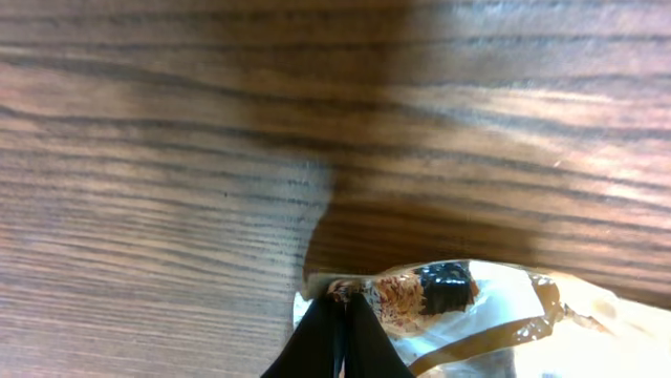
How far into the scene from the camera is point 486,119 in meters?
0.071

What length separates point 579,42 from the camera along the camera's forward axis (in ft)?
0.202

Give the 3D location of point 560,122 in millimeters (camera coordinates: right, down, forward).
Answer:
(46, -14, 70)

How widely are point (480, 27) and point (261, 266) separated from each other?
0.082 metres

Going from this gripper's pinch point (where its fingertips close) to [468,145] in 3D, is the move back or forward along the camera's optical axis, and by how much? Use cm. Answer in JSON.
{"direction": "back", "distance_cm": 2.0}

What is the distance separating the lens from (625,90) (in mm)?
65

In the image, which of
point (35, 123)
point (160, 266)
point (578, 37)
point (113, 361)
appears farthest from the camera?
point (113, 361)

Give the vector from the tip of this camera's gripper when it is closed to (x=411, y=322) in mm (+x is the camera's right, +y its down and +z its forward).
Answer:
(23, 5, 3)

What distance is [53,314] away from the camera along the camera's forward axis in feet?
0.422

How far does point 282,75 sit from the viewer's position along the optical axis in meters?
0.070

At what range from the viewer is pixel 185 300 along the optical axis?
116 mm

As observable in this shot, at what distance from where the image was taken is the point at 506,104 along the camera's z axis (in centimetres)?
6.9

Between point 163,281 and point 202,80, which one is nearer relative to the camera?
point 202,80

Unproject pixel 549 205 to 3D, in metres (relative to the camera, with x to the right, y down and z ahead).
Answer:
(0.051, 0.004, 0.081)

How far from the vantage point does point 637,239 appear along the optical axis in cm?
8.5

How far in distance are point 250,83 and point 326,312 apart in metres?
0.054

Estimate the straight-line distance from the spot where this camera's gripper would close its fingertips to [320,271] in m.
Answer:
0.012

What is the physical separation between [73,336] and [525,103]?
17.7cm

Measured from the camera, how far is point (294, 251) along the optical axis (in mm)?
98

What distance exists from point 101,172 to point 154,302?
0.175 feet

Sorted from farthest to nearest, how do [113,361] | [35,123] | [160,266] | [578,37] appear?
[113,361] > [160,266] > [35,123] > [578,37]

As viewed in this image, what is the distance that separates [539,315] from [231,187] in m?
0.091

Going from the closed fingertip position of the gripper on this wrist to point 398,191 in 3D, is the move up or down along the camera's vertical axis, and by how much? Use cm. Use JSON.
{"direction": "up", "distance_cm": 3.3}

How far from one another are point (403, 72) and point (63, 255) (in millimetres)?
118

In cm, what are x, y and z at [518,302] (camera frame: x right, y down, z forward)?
(5.0, 3.1, 9.3)

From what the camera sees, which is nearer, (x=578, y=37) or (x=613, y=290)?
(x=578, y=37)

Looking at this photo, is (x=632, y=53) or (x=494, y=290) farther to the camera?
(x=494, y=290)
